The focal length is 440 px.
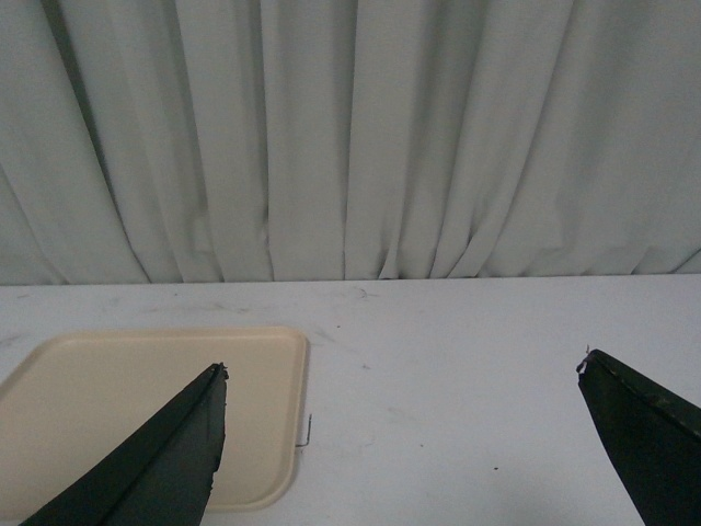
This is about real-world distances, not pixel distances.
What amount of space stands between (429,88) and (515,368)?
1.051 feet

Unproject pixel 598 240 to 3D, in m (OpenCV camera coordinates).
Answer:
(0.337, -0.038, 0.590)

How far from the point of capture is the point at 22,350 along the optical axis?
0.508 meters

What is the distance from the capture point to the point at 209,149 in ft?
1.609

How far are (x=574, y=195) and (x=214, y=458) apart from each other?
1.867 ft

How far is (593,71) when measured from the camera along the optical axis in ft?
1.520

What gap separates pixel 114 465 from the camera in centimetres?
6.8

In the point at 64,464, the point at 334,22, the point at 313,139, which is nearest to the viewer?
the point at 64,464

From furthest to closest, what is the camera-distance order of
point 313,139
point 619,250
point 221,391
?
point 619,250, point 313,139, point 221,391

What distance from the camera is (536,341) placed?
0.514m

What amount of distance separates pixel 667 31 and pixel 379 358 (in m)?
0.448

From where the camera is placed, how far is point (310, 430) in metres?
0.407

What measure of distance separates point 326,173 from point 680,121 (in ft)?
1.333

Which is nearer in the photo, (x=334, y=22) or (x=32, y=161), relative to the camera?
(x=334, y=22)

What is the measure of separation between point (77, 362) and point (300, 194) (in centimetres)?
31.9

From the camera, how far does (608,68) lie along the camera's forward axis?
1.520 ft

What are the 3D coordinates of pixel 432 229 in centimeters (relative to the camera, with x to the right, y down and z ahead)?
(10.6, -5.1, 57.1)

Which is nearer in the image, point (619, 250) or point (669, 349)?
point (669, 349)

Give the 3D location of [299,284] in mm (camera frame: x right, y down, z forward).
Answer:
(-73, 23, 624)

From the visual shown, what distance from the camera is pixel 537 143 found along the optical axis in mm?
501

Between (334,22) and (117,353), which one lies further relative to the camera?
(117,353)

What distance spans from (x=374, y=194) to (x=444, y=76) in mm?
152

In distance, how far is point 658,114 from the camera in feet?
1.586
